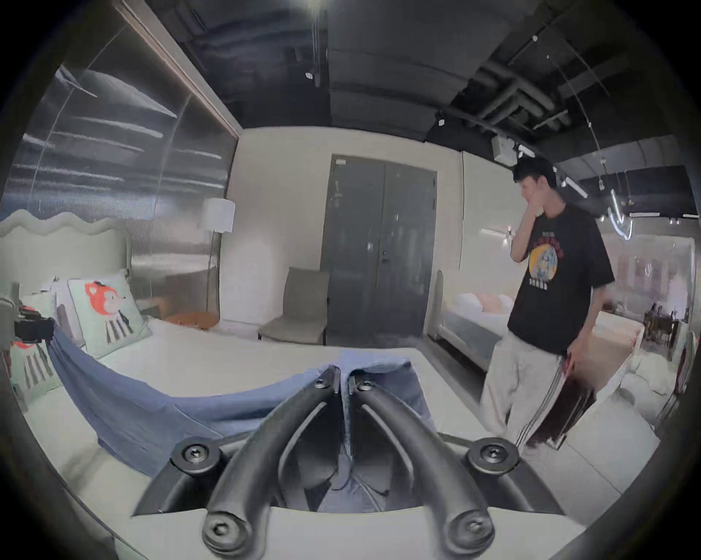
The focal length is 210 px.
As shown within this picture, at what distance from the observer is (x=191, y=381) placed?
0.535 meters

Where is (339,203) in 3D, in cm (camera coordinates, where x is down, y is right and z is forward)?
(-95.6, -13.7, 244.1)

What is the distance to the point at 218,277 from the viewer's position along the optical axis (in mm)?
2374

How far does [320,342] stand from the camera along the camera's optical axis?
1343 millimetres

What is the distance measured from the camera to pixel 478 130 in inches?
96.56

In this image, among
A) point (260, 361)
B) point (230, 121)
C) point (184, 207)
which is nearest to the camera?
point (260, 361)

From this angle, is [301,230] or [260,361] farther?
[301,230]

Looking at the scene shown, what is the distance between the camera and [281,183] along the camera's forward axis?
7.695 feet

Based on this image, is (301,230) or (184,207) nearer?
(184,207)

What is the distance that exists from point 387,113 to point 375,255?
1.801 metres

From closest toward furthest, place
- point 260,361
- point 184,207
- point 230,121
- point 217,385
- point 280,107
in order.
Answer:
point 217,385, point 260,361, point 184,207, point 230,121, point 280,107

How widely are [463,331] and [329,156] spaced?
2.621 meters

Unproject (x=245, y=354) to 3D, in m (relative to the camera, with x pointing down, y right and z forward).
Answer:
(0.328, -0.470, 0.822)

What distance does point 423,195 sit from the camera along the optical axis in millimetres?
2513

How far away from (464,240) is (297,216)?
2249 mm

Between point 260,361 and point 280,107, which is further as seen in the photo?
point 280,107

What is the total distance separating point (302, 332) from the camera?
1.406m

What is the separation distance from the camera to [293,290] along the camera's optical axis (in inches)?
66.29

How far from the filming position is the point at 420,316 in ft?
8.925

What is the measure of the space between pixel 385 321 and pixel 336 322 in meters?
0.637

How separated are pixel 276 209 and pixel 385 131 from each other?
177.5 cm

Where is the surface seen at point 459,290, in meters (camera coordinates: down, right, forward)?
(0.113, 1.390, 2.427)

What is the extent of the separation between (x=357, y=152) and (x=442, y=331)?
254.3 centimetres
